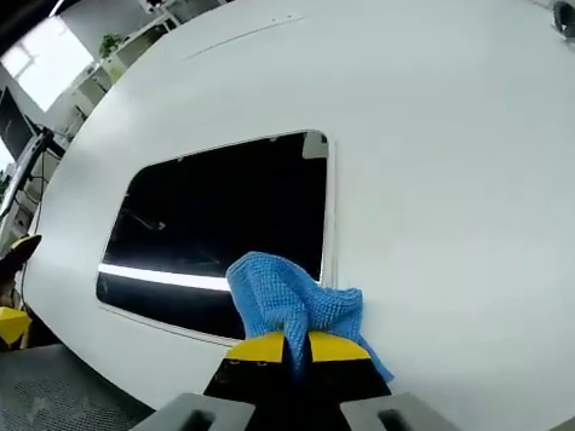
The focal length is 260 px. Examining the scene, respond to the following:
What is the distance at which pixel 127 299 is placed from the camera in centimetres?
17.9

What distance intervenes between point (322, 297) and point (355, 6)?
513mm

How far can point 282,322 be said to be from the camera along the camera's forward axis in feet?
0.33

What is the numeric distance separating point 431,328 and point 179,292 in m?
0.17

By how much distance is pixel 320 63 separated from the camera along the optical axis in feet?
0.86

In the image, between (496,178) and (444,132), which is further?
(444,132)

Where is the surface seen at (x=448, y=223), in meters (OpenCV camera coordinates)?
(0.100, 0.004, 0.135)

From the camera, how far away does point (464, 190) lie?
14.0 cm

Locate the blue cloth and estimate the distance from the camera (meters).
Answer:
(287, 294), 0.107 meters

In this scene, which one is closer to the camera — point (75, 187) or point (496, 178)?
point (496, 178)

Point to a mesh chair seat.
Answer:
(39,409)

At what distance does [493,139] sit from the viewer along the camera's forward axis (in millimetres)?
147

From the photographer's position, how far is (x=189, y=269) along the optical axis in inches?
6.79

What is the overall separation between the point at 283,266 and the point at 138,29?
4.91 metres

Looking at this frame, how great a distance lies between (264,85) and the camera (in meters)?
0.27

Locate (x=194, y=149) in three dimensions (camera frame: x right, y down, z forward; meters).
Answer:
(-0.097, -0.069, 0.248)

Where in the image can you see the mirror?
(220, 222)

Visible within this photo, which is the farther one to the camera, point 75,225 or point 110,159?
point 110,159

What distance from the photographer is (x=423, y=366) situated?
0.10 m
